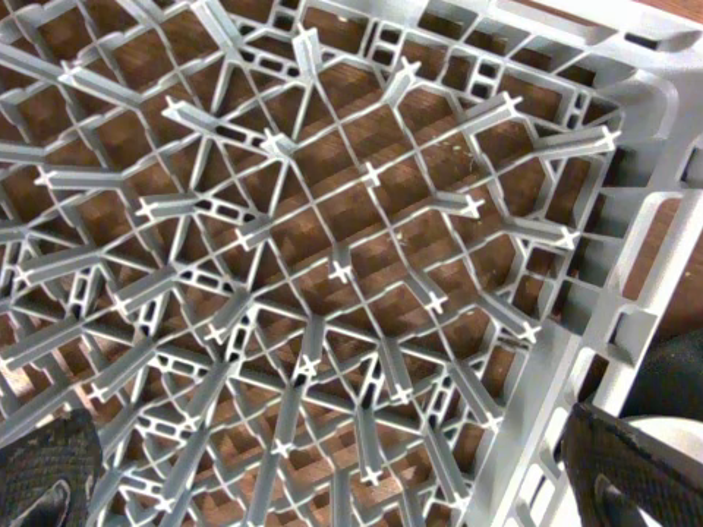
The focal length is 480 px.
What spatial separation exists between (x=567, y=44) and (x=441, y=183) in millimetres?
109

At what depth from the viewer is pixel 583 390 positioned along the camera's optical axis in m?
0.31

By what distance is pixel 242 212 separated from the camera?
31.9cm

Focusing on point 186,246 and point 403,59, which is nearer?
point 403,59

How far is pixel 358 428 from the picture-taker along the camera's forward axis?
0.33 meters

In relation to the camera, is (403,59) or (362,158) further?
(362,158)

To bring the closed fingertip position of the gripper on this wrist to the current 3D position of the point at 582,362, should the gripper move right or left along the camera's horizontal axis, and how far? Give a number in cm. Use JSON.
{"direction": "right", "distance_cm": 14.4}

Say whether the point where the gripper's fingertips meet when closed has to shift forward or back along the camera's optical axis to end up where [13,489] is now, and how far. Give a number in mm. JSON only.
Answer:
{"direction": "back", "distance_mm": 26}

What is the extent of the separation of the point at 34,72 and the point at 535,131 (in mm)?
319

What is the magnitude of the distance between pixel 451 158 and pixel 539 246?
0.282 feet

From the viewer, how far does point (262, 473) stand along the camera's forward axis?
0.33 meters

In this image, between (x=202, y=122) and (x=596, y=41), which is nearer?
(x=596, y=41)

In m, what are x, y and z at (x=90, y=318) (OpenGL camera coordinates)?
(-0.185, -0.039, -0.328)

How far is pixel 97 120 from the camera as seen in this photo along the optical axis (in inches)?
12.18

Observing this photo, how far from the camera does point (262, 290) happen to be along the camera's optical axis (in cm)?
32.9

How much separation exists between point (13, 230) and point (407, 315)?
0.28 metres

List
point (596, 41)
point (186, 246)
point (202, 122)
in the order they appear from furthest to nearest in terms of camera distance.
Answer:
point (186, 246), point (202, 122), point (596, 41)

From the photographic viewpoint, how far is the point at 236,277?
329 millimetres

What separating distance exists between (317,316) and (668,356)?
256 millimetres

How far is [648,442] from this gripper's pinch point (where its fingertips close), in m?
0.06

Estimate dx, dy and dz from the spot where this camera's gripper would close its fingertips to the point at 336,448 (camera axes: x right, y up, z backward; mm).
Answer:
(-7, -104, -259)

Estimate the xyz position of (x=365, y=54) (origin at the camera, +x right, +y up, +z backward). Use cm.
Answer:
(0.9, 13.6, -31.1)

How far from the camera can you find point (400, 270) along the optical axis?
1.107ft

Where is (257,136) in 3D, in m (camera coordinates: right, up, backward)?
(-0.062, 0.084, -0.312)

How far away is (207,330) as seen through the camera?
335 mm

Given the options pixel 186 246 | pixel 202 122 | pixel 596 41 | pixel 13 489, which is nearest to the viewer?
pixel 13 489

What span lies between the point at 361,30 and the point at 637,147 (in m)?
0.20
